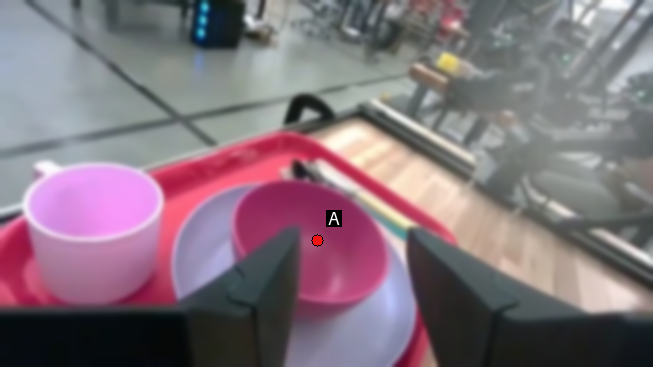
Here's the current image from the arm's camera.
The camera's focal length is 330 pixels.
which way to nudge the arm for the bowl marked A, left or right left
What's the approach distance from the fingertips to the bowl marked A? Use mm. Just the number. 224
